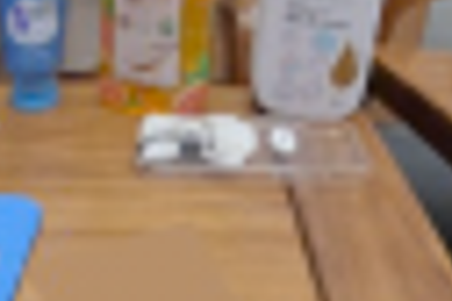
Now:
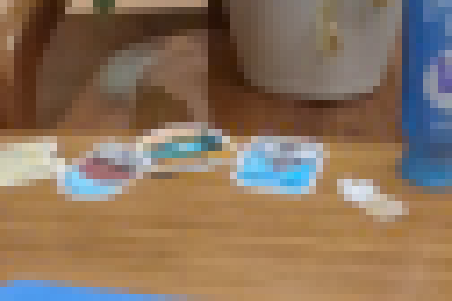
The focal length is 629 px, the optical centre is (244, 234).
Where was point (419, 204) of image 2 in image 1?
[11, 121]
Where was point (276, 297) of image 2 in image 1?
out of view
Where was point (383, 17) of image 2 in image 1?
out of view
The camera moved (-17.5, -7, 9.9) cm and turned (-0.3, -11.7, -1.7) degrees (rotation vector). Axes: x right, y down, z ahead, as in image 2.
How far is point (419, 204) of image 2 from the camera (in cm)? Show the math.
Match in image 1: (11, 121)
Lens distortion: too large to triangulate
Depth ~ 35.1 cm
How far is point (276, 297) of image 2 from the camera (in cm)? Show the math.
Match in image 1: out of view, so can't triangulate
Depth ~ 29.0 cm
